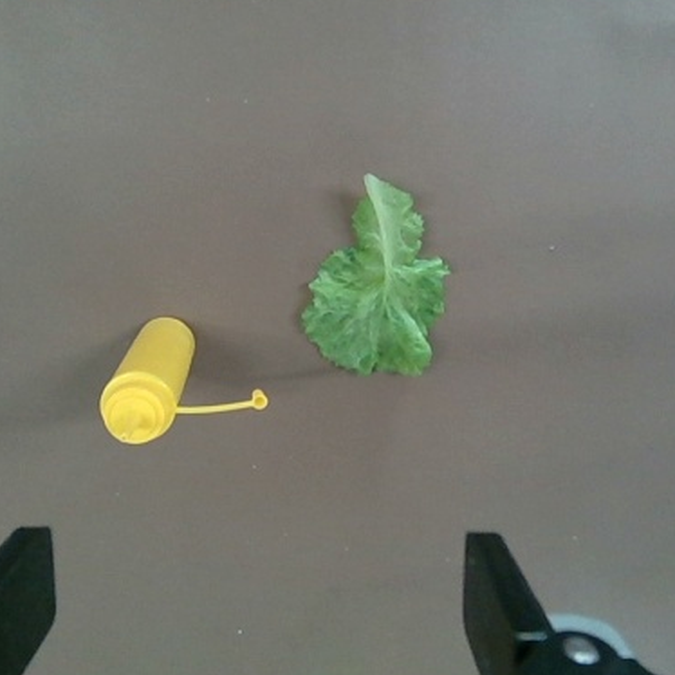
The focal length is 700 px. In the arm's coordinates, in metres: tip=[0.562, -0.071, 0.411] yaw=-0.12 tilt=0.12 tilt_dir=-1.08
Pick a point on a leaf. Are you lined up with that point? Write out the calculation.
Leaf: pixel (376, 295)
Spot straight below the gripper: (257, 260)
Offset right in the picture ≈ 0.095 m
Offset up in the picture ≈ -0.028 m
Picture right, in the arm's axes = (cos(yaw), sin(yaw)) = (cos(-0.12), sin(-0.12)) = (0.993, -0.120)
Picture up, in the arm's axes = (-sin(yaw), cos(yaw)) = (0.120, 0.993)
Move = offset right * picture right + offset up * picture up = 0.095 * (0.993, -0.120) + (-0.028) * (0.120, 0.993) = (0.091, -0.039) m
Target = tip + move = (0.562, -0.071) + (0.091, -0.039) = (0.653, -0.110) m
Distance to move = sqrt(0.091^2 + (-0.039)^2) = 0.099 m
Lined up (within 0.02 m)? 0.099 >= 0.02, so no
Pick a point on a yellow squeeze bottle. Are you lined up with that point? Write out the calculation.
Yellow squeeze bottle: pixel (145, 390)
Spot straight below the gripper: (257, 260)
Offset right in the picture ≈ -0.071 m
Offset up in the picture ≈ -0.056 m
Picture right, in the arm's axes = (cos(yaw), sin(yaw)) = (cos(-0.12), sin(-0.12)) = (0.993, -0.120)
Picture up, in the arm's axes = (-sin(yaw), cos(yaw)) = (0.120, 0.993)
Move = offset right * picture right + offset up * picture up = -0.071 * (0.993, -0.120) + (-0.056) * (0.120, 0.993) = (-0.077, -0.047) m
Target = tip + move = (0.562, -0.071) + (-0.077, -0.047) = (0.485, -0.118) m
Distance to move = sqrt((-0.077)^2 + (-0.047)^2) = 0.090 m
Lined up (within 0.02 m)? 0.090 >= 0.02, so no
